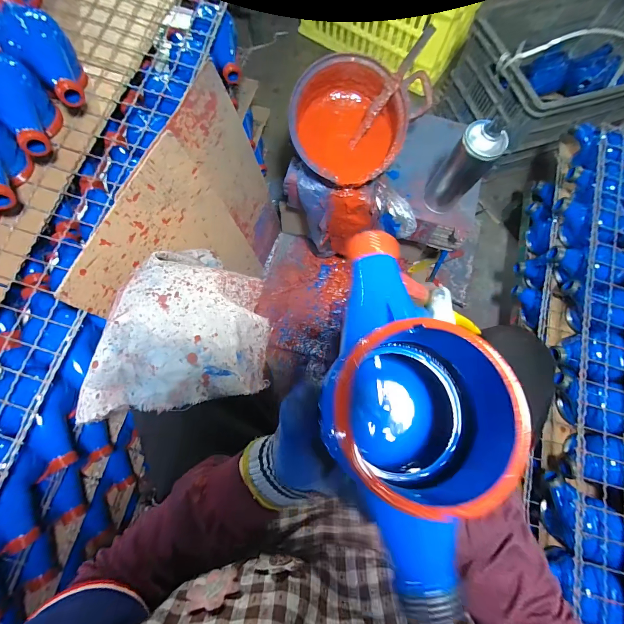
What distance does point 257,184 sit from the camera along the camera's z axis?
66.2cm

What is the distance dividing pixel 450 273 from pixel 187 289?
2.397 feet

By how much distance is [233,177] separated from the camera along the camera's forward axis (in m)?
0.576

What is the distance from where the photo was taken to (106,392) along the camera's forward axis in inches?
14.17

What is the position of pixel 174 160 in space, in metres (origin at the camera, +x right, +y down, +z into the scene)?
(-0.200, -0.221, 0.442)

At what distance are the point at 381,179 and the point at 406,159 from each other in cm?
8.2

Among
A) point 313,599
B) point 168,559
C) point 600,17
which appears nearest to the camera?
point 313,599

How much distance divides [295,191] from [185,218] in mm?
224

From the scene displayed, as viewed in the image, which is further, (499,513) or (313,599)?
(499,513)

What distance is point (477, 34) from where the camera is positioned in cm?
76.1

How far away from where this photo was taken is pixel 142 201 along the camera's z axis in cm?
41.7

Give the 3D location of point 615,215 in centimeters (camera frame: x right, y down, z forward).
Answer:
(55.8, -17.8, 55.7)

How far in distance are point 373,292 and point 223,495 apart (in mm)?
216

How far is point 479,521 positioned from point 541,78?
1083 millimetres

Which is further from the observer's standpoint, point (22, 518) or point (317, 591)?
point (22, 518)

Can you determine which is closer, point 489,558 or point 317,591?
point 317,591

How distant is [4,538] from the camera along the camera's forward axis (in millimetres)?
387

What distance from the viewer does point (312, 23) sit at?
3.337ft

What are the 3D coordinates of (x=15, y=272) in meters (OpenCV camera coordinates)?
(-0.416, -0.056, 0.424)

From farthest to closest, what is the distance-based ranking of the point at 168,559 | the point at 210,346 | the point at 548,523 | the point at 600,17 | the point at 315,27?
the point at 315,27 > the point at 600,17 > the point at 548,523 > the point at 210,346 > the point at 168,559

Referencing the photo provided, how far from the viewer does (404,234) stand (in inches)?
22.94

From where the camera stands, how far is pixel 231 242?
2.103ft

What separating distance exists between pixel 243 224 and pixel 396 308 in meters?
0.549
